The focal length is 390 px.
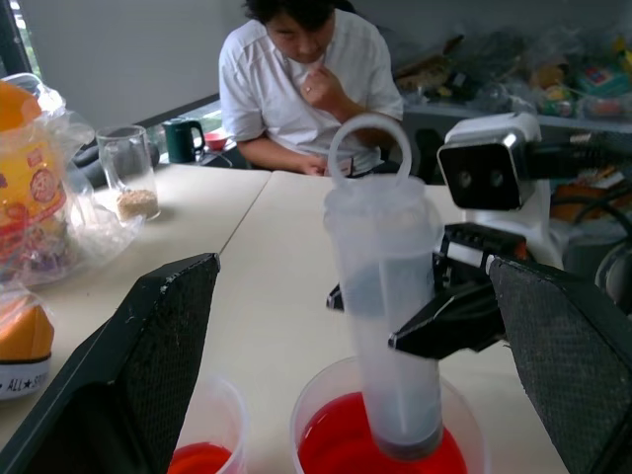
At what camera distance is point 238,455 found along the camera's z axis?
195 mm

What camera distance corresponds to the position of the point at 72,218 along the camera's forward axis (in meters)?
0.448

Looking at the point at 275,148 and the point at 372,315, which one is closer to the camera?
the point at 372,315

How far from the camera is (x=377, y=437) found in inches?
7.66

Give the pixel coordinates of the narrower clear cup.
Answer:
(215, 413)

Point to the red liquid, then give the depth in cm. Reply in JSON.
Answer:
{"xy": [340, 456], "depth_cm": 22.6}

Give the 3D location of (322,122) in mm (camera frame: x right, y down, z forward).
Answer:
(18, -305, 1026)

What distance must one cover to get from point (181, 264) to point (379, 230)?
7.9cm

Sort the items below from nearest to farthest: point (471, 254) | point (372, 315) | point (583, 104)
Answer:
point (372, 315), point (471, 254), point (583, 104)

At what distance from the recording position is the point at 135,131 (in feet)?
1.787

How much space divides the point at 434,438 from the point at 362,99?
0.957 metres

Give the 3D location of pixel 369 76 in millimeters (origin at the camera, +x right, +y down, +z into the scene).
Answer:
(141, -423, 1012)

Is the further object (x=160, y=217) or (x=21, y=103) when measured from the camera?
(x=160, y=217)

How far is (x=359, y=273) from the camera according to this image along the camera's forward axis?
6.03 inches

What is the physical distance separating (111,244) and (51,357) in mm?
164

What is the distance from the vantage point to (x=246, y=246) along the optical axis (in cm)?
50.8

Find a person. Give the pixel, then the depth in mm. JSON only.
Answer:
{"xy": [305, 84], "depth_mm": 941}

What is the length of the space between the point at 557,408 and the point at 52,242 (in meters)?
0.480

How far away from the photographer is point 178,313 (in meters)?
0.076

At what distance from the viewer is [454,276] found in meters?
0.198
